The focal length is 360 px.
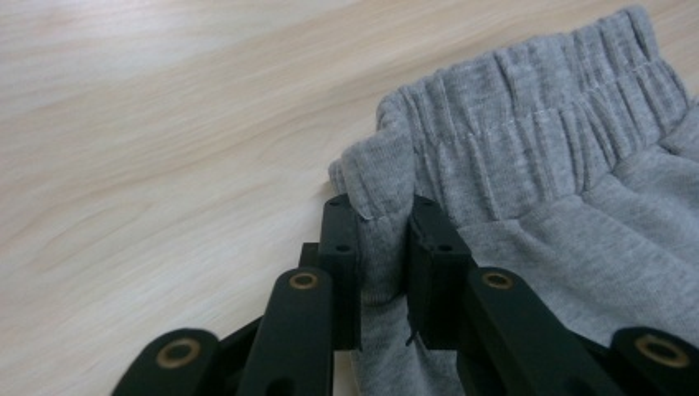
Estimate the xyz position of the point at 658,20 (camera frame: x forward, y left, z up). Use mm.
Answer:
(199, -172, 99)

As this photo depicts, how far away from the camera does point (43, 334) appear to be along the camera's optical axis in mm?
106

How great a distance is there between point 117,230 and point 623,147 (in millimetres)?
222

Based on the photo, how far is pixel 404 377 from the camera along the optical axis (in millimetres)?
93

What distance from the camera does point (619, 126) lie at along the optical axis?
177 millimetres

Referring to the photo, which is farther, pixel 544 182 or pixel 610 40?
pixel 610 40

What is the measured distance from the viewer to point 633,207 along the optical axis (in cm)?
16.4

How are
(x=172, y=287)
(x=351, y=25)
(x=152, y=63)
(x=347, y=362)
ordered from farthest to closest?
(x=351, y=25), (x=152, y=63), (x=172, y=287), (x=347, y=362)

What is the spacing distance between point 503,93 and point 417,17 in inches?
2.10

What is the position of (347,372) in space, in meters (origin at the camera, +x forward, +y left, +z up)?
(0.094, 0.001, -0.046)

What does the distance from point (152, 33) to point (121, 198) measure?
2.66 inches

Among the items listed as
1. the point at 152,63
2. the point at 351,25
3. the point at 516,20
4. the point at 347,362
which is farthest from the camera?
the point at 516,20

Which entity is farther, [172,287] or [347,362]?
[172,287]

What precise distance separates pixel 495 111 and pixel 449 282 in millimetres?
108

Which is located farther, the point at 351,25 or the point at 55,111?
the point at 351,25

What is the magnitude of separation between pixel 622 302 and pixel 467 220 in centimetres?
6.9

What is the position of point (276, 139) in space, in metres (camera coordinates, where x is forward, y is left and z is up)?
(0.137, 0.028, 0.022)

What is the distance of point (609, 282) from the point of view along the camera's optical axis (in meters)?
0.14

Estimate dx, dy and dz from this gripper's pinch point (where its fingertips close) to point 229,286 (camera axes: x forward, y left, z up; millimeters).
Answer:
(6, 50, -22)

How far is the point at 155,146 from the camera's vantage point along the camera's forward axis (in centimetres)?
12.7

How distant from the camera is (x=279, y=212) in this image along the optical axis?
0.425 feet

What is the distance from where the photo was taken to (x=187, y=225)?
0.400 ft

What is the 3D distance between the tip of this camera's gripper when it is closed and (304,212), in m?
0.03

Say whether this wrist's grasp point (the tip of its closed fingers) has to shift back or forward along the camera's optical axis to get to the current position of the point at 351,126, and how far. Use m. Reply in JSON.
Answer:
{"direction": "forward", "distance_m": 0.031}

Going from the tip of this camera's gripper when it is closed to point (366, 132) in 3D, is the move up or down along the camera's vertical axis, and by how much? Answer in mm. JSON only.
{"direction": "up", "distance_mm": 34}

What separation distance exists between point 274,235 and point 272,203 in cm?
1.1

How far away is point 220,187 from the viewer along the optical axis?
0.13 m
